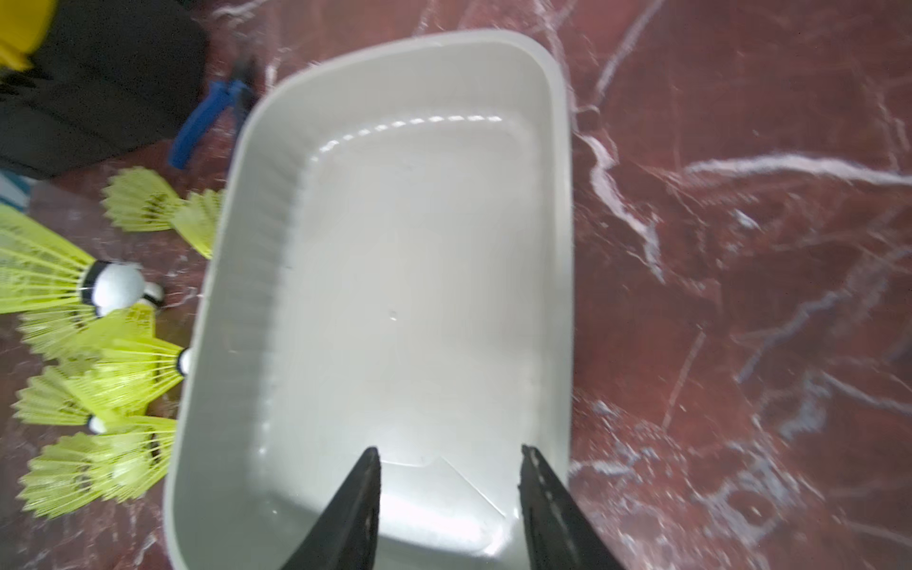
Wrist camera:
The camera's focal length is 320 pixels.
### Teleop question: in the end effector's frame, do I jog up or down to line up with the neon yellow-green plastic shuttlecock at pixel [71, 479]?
Go down.

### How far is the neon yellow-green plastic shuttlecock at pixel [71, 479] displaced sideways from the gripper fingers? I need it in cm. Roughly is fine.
Maybe 33 centimetres to the left.

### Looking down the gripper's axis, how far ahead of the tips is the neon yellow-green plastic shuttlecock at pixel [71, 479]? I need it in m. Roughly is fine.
Estimated 0.11 metres.

